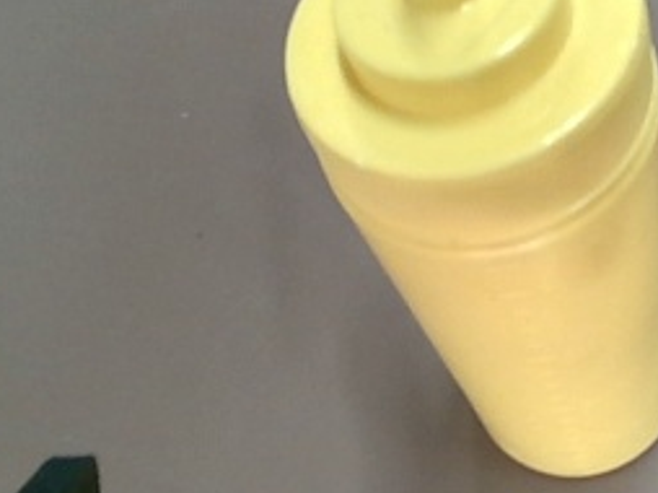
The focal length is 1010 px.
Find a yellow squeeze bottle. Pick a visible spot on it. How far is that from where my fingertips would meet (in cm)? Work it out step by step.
Where the fingertips would meet: at (404, 488), depth ≈ 16.4 cm
Yellow squeeze bottle: at (472, 68), depth ≈ 14.7 cm
Ahead = object depth − fingertip depth = 14.7 − 16.4 = -1.7 cm
Right of the fingertips ≈ 1.1 cm
Down from the fingertips ≈ -6.8 cm
Total distance = √(ahead² + right² + down²) = √((-1.7)² + 1.1² + (-6.8)²) = 7.1 cm
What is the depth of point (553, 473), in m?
0.279
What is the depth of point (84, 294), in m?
0.348
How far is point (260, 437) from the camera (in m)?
0.306
